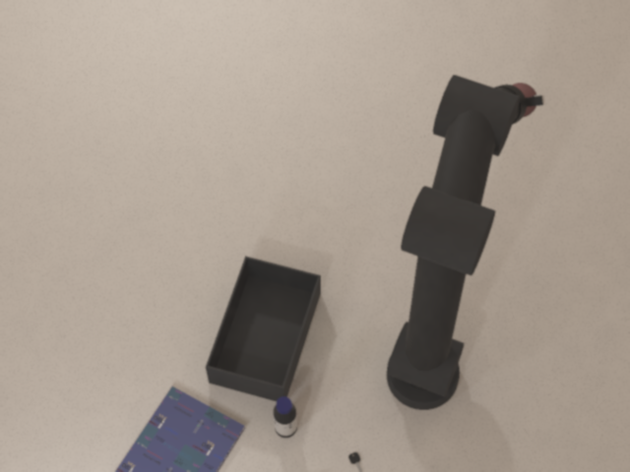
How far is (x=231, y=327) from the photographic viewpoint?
2.58m

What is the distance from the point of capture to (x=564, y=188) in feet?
8.96

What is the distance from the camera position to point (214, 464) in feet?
7.97

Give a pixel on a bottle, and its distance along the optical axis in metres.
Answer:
(284, 418), 2.385 metres

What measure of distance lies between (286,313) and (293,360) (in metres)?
0.15

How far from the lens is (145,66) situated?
2895mm

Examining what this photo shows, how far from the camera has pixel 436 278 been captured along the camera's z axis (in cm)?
206.7

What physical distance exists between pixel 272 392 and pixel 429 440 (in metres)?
0.32

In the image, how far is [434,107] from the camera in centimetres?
283.3

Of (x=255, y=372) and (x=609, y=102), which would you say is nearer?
(x=255, y=372)

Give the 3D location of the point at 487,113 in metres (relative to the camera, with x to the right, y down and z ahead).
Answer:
(0.289, -0.205, 2.128)

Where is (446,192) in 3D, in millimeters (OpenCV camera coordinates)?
(208, -69, 2009)

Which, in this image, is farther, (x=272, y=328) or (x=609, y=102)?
(x=609, y=102)

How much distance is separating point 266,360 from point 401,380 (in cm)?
27.4

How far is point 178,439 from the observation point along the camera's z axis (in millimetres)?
2455

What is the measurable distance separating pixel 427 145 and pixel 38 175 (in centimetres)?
84.9

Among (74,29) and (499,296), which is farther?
(74,29)

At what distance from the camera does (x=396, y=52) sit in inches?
114.42
